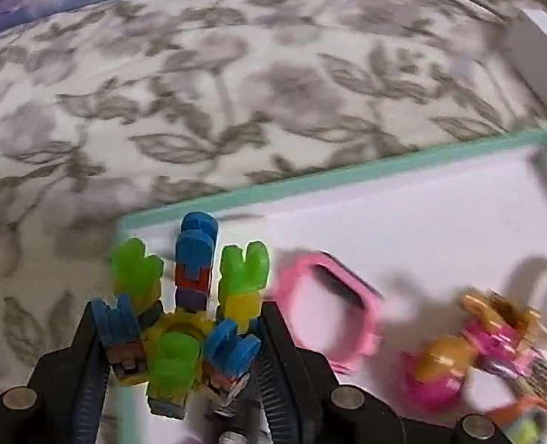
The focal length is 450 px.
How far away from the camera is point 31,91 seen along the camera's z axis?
33.3cm

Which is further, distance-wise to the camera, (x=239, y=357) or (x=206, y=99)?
(x=206, y=99)

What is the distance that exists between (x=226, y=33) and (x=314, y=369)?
0.313 meters

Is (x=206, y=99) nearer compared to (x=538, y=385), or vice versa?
(x=538, y=385)

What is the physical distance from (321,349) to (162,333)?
0.491ft

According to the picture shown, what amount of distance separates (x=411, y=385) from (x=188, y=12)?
0.342 meters

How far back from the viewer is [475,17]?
1.142 ft

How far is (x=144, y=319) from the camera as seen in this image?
101 mm

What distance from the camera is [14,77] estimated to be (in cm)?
34.5

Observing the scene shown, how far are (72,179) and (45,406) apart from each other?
0.801 ft

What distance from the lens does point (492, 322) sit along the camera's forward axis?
0.197 metres

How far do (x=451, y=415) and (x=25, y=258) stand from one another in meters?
0.278

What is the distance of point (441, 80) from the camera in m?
0.315

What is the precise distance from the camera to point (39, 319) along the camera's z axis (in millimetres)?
246

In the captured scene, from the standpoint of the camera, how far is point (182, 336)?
0.321 feet

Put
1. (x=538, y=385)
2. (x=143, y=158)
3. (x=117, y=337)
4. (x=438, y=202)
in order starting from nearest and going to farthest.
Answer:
(x=117, y=337), (x=538, y=385), (x=438, y=202), (x=143, y=158)

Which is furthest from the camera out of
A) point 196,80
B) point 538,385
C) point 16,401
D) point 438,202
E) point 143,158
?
point 196,80

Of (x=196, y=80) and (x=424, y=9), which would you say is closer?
(x=196, y=80)

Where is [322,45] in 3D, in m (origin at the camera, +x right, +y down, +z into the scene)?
(0.043, -0.135, 0.331)

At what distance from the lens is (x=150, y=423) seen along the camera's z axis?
217 millimetres

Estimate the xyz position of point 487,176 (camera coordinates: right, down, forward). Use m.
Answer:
(0.145, -0.028, 0.275)

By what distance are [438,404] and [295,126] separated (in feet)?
0.648

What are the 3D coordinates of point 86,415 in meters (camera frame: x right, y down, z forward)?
(-0.035, 0.039, 0.077)
